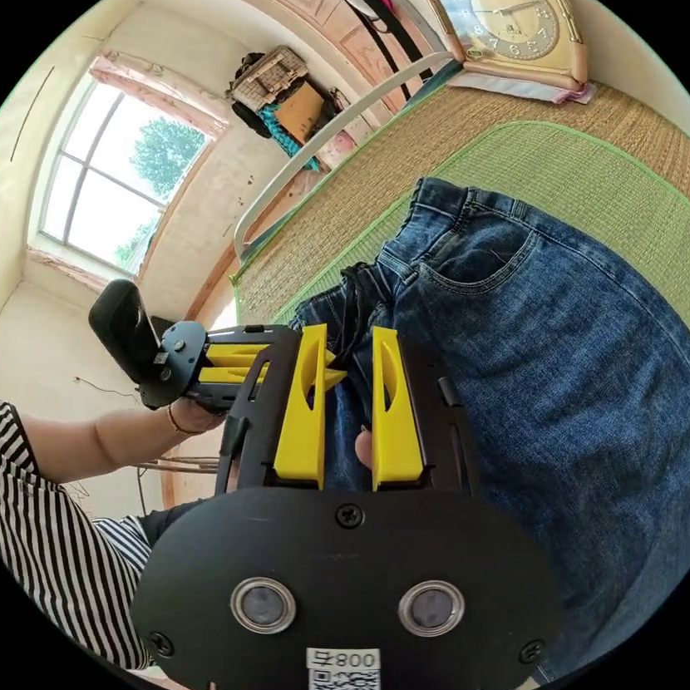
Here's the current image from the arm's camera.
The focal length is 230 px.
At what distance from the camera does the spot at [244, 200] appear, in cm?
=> 229.9 centimeters
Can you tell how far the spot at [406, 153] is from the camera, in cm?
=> 34.8 centimeters
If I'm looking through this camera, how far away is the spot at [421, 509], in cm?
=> 4.6 centimeters
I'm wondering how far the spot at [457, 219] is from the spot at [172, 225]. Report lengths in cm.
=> 326.0 centimeters
